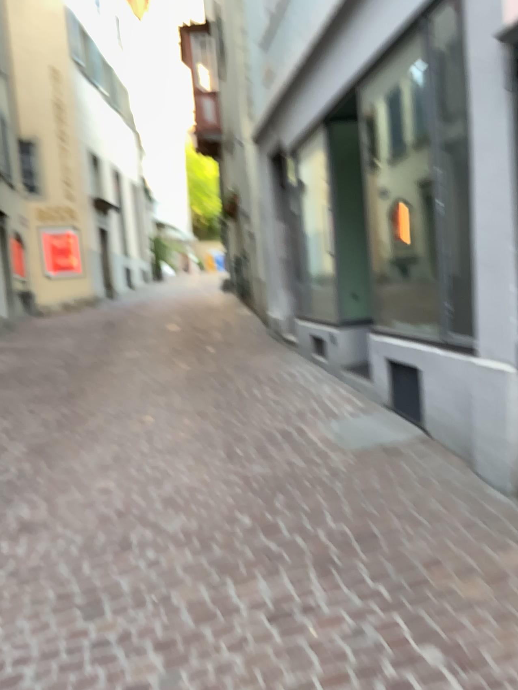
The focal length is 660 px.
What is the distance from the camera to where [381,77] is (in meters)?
4.42

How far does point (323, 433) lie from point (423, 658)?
2472 millimetres

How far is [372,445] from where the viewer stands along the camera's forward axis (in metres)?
4.10

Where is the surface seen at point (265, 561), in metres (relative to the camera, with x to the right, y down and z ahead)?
(0.03, 0.93, 2.83)

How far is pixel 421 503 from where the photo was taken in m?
3.15

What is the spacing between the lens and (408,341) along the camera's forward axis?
4.38 metres

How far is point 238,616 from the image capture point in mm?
2447

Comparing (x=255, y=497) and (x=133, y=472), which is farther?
(x=133, y=472)

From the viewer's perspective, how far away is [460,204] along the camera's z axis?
133 inches

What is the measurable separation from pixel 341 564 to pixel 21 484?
2463 millimetres

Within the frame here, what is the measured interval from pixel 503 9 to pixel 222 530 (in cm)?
264

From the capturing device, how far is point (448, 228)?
3.60 metres

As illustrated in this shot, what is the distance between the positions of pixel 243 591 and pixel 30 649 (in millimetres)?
829

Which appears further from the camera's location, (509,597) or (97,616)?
(97,616)

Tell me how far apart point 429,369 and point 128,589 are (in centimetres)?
219

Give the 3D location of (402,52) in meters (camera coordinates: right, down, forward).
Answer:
(0.88, -1.79, 4.00)

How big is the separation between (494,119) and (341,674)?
2342mm

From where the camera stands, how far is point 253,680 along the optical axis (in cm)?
208

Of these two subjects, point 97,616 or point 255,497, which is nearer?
point 97,616

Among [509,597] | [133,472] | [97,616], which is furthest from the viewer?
[133,472]

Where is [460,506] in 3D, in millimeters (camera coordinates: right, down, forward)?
(919, 737, 3033)

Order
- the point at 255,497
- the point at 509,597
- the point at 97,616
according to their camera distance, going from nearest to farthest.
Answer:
the point at 509,597
the point at 97,616
the point at 255,497

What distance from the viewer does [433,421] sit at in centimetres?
404
